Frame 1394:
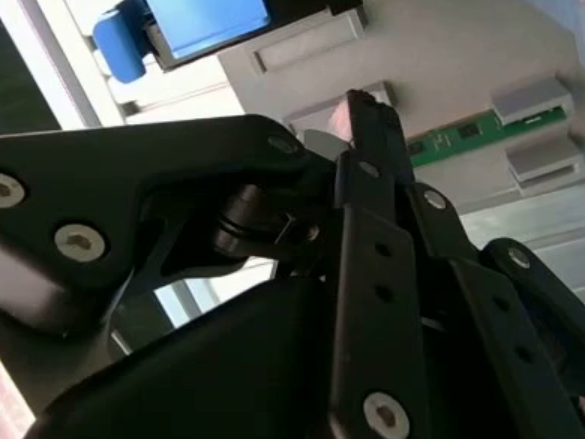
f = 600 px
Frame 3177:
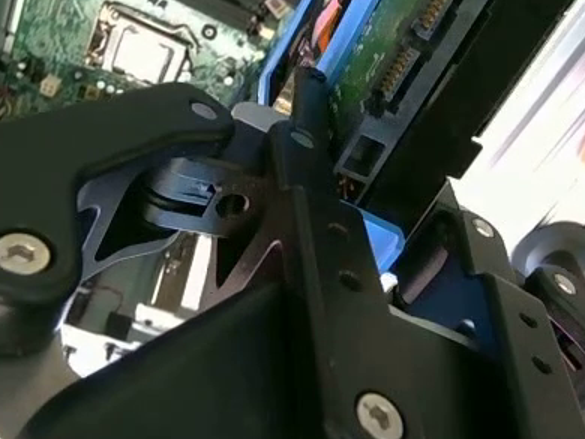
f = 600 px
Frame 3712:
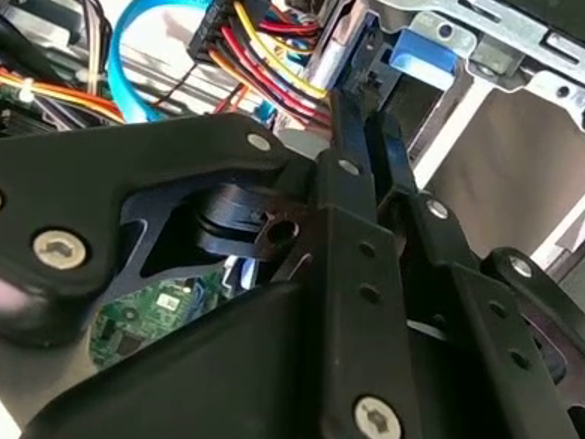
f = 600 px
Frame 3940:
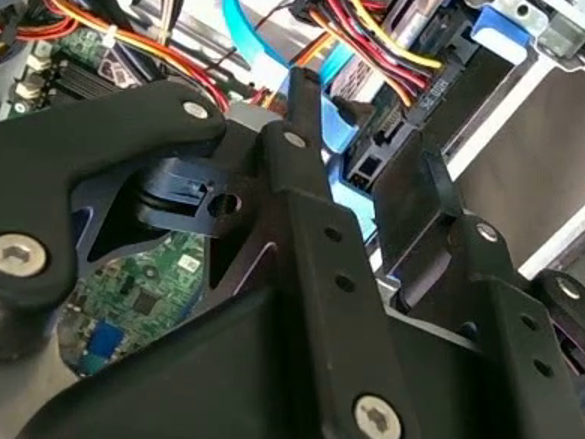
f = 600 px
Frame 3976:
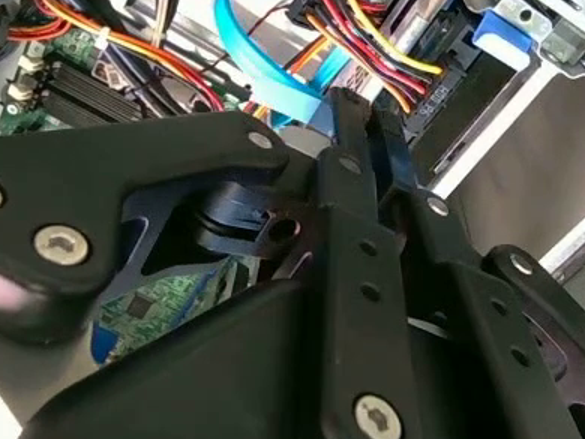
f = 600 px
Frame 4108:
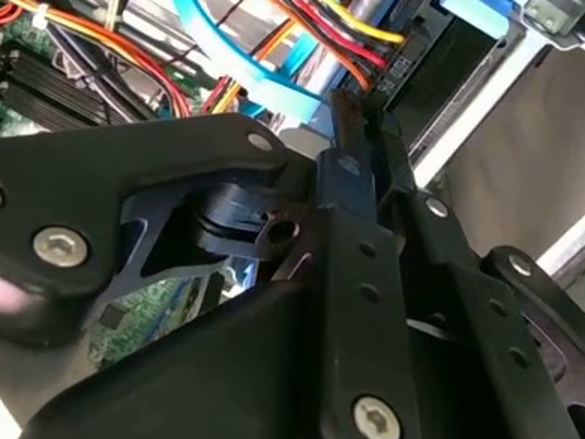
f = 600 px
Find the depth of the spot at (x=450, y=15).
13.8cm
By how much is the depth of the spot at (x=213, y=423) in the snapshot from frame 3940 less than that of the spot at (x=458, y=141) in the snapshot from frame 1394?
23.6cm
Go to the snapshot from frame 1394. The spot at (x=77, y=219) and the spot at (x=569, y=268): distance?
35.9cm
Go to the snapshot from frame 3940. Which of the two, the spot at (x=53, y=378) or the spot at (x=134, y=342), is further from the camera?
the spot at (x=134, y=342)
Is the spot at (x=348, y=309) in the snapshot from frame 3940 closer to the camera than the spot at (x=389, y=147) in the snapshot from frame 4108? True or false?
true
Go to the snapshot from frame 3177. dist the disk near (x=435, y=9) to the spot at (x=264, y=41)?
31.8cm
